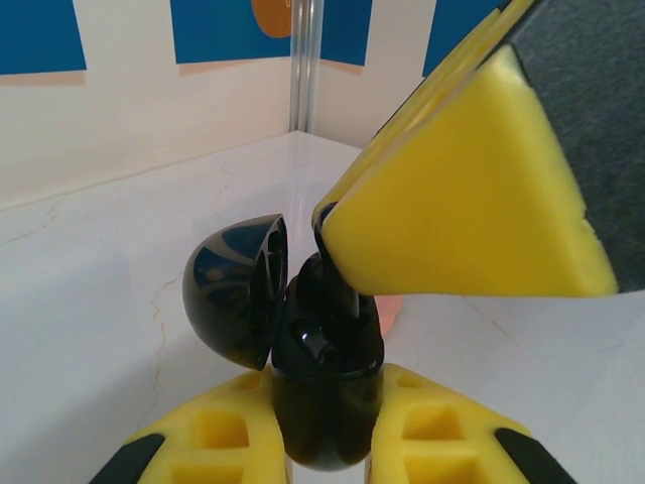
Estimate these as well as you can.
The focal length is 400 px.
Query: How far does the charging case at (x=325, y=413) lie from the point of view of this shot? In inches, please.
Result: It's about 2.5 in away.
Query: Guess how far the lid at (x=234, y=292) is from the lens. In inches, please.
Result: Roughly 2.4 in.
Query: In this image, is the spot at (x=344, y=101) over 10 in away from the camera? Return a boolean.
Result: True
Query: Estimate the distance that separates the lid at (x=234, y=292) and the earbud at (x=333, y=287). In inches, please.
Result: Looks like 0.8 in.
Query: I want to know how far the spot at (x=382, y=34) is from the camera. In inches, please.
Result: About 26.0 in.
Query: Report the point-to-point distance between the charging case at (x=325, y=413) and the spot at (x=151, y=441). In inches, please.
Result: Just about 1.1 in.
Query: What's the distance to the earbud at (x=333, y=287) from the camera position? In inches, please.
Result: Estimated at 3.0 in.
